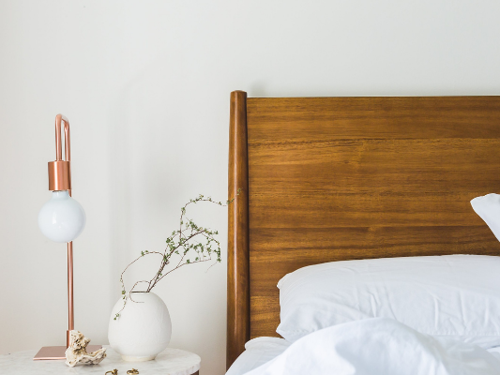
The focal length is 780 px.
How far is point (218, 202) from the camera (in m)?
1.779
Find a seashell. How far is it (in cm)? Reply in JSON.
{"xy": [82, 352], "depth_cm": 152.3}
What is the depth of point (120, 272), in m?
1.816
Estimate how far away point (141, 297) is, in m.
1.561
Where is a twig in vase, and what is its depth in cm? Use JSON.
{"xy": [181, 248], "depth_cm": 180.5}
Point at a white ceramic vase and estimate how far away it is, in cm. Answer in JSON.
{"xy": [140, 327], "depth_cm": 152.5}
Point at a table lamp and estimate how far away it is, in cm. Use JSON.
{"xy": [63, 225], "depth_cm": 154.6}
